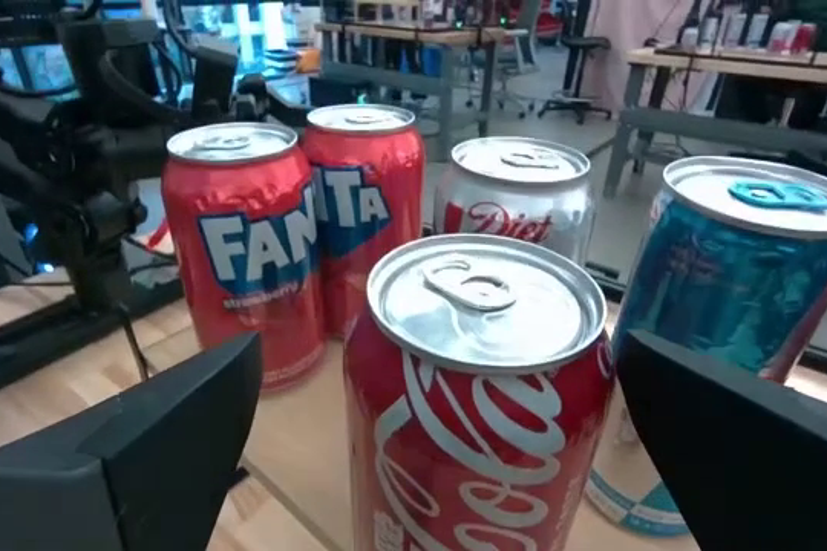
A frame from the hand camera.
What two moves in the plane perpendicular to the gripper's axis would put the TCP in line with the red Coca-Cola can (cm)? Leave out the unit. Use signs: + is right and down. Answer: [0.3, 0.2]
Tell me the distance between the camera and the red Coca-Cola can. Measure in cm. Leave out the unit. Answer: 9.7
